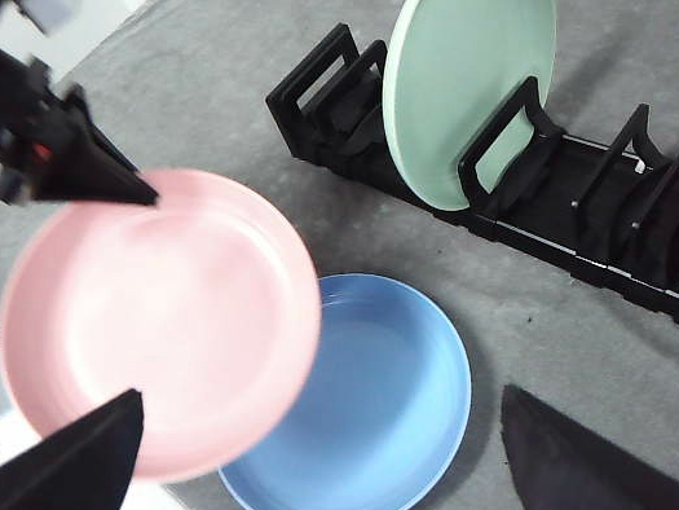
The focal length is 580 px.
Is the upright green plate at [467, 74] less than 20 centimeters away from where the picture was taken?
A. Yes
B. No
B. No
How far is the spot at [219, 163] from where the picture was taken?
A. 42.8 centimeters
B. 65.1 centimeters
B. 65.1 centimeters
camera-to-spot at [270, 266] minus camera-to-spot at [79, 443]?
A. 18.5 centimeters
B. 29.7 centimeters
B. 29.7 centimeters
depth of the spot at [164, 177]
A. 88.6 centimeters
B. 59.0 centimeters
C. 39.2 centimeters
C. 39.2 centimeters
From where this photo was taken, how far away is the spot at [580, 197]?
A. 39.5 centimeters
B. 10.8 centimeters
C. 16.6 centimeters
D. 25.6 centimeters
A. 39.5 centimeters
